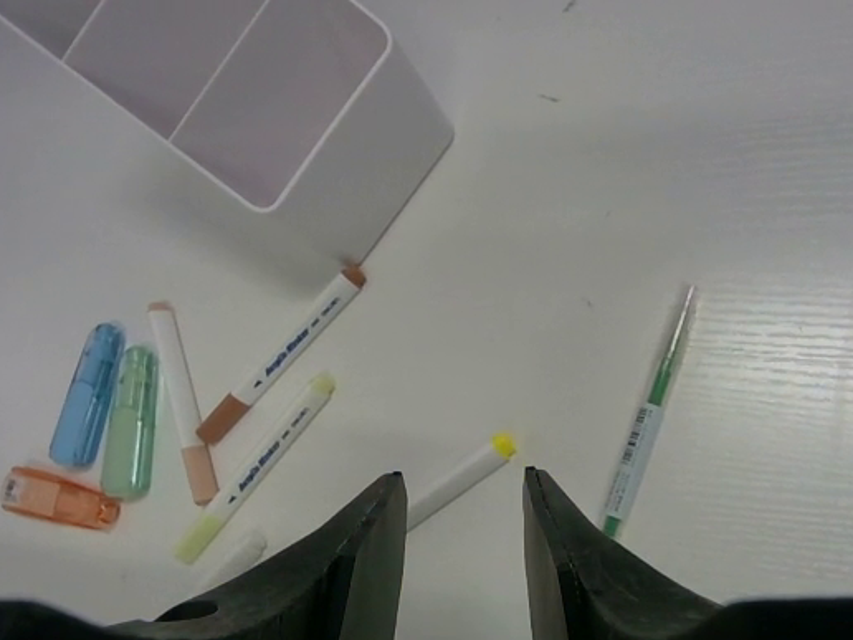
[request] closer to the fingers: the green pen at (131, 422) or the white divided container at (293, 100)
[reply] The white divided container.
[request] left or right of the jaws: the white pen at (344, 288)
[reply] Left.
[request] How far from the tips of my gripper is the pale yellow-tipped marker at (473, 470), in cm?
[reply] 14 cm.
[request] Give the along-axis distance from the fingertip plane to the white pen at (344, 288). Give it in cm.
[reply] 17 cm.
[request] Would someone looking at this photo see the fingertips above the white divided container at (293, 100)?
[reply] No.
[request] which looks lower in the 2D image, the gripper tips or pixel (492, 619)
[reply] Pixel (492, 619).
